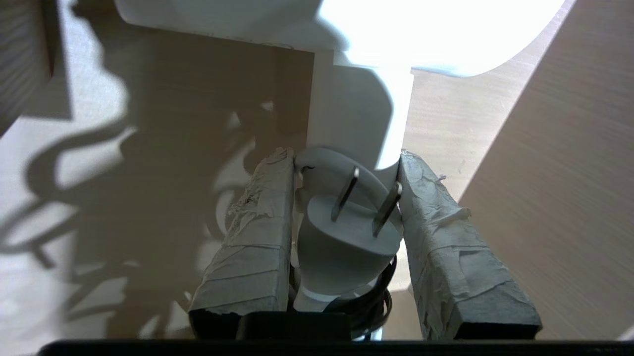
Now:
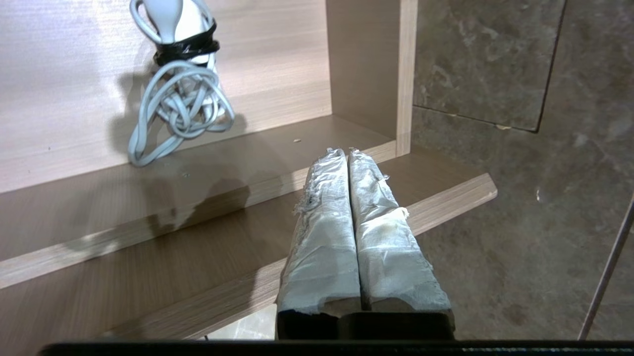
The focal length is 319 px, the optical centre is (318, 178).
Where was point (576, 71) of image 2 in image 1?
out of view
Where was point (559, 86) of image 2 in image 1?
out of view
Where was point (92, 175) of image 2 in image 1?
out of view
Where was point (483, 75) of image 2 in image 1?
out of view
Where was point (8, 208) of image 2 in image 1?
out of view
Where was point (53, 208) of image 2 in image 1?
out of view
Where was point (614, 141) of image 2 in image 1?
out of view
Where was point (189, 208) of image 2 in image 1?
out of view
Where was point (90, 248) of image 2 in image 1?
out of view
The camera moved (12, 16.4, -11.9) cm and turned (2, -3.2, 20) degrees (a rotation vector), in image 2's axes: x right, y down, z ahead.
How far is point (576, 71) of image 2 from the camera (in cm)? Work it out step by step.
Match in image 1: out of view, so can't triangulate
Estimated depth ~ 24.9 cm
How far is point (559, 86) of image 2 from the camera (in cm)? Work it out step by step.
Match in image 1: out of view, so can't triangulate
Estimated depth ~ 26.2 cm
